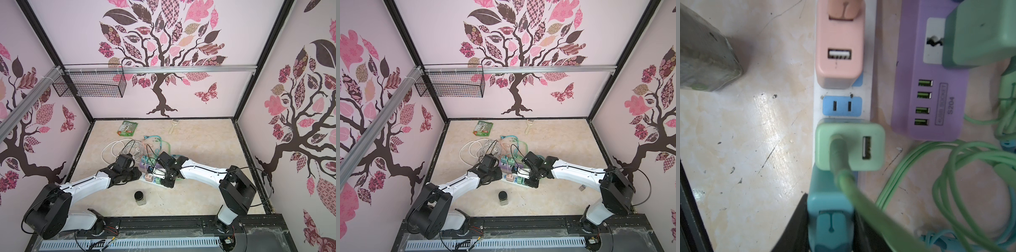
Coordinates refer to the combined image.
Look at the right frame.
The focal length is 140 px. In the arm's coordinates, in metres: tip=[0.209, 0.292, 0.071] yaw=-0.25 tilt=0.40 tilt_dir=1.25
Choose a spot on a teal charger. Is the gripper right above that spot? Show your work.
Teal charger: at (826, 196)
Where the gripper would land: (829, 200)
Gap right in the image ≈ -0.002 m
Gap up in the image ≈ 0.015 m
Image right, in the arm's axes = (cos(yaw), sin(yaw)) = (cos(-0.25), sin(-0.25)) = (0.969, -0.247)
Image up, in the arm's axes = (-sin(yaw), cos(yaw)) = (0.247, 0.969)
Move = gap right × image right + gap up × image up = -0.002 × (0.969, -0.247) + 0.015 × (0.247, 0.969) = (0.002, 0.015) m
New position = tip + move = (0.209, 0.292) + (0.002, 0.015) = (0.211, 0.307) m
Distance to move = √(0.002² + 0.015²) = 0.015 m
Lined up (within 0.02 m)? 0.015 < 0.02, so yes
